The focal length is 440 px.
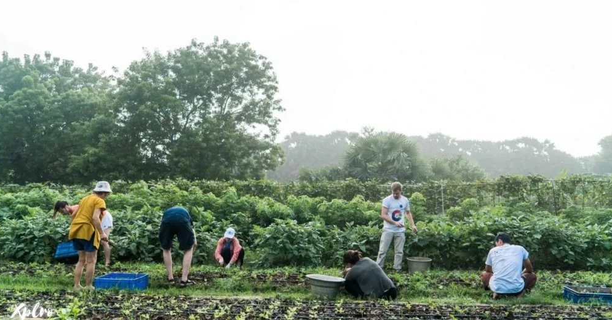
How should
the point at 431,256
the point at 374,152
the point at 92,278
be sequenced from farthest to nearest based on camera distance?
1. the point at 374,152
2. the point at 431,256
3. the point at 92,278

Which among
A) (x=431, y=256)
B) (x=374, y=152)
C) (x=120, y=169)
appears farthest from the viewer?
(x=120, y=169)

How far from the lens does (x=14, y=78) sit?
32548 mm

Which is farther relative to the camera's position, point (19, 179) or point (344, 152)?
point (19, 179)

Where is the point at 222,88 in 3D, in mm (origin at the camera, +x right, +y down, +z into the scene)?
(-5536, -4799, 29352)

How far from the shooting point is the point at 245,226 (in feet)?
35.4

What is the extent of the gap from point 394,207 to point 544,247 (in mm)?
3245

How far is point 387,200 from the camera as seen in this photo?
812 cm

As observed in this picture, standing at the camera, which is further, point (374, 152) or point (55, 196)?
point (374, 152)

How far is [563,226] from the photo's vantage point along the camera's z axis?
8.77m

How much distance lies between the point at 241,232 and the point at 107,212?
3165 millimetres

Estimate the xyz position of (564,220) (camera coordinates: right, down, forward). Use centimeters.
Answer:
(598, 139, 1011)

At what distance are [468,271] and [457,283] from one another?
1427 mm

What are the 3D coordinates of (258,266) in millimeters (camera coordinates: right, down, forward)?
(-917, 2062, 8520)

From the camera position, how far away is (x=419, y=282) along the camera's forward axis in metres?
6.87

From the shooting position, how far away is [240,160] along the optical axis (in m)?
27.5

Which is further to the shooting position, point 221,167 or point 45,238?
point 221,167

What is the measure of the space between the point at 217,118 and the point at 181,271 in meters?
20.7

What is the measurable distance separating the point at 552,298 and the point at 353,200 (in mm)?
5932

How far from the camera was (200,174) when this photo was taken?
85.9 feet

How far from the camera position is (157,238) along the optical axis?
8.94 m

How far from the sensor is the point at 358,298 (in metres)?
6.03

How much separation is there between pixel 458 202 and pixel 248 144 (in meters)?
16.2
